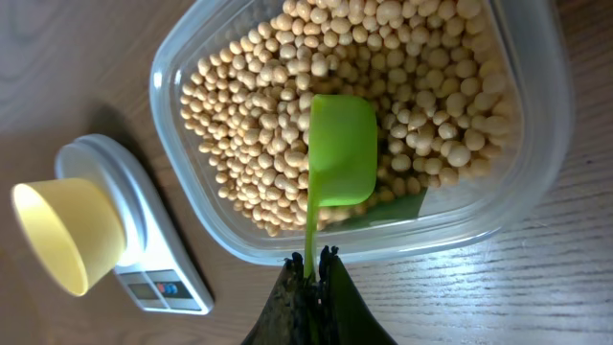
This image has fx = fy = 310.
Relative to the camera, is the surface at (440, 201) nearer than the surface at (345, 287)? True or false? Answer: false
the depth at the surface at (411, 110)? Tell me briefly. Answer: Roughly 4.7 in from the viewpoint.
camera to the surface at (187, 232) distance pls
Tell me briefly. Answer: Maybe 12.4 in.
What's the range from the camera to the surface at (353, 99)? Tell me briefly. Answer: 4.5 in from the camera.
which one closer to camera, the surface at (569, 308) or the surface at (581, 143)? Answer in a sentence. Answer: That would be the surface at (581, 143).
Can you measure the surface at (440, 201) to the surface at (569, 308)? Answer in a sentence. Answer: I'd say 4.3 in.
